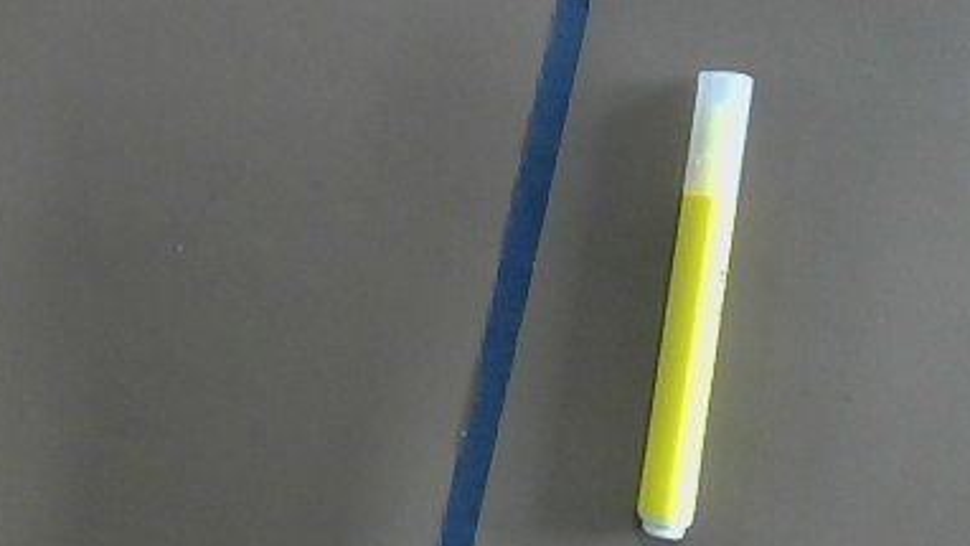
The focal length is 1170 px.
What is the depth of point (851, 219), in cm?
34.2
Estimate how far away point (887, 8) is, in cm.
34.3
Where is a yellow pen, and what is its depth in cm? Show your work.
Position in the image: (671, 473)
Opposite edges: (662, 536), (728, 71)
Size in the image = √((728 − 662)² + (536 − 71)²) = 470 px
Physical size ≈ 13.2 cm
Depth = focal length × physical size / size in the image = 1170 × 13.2 / 470 = 32.9 cm
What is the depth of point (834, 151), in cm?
34.2
